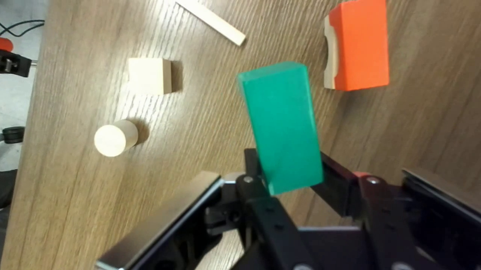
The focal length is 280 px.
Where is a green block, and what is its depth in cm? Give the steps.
Location: (280, 123)
Edge pixels: (253, 135), (314, 119)
Size in pixels = √((314 − 253)² + (135 − 119)²) = 63 px
Real size ≈ 3.0 cm
Depth = focal length × real size ÷ size in pixels = 280 × 3.0 ÷ 63 = 13.3 cm
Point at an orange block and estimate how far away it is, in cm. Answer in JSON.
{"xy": [363, 45], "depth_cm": 19.1}
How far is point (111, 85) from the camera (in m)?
0.259
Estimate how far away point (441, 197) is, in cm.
10.8
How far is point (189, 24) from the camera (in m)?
0.245
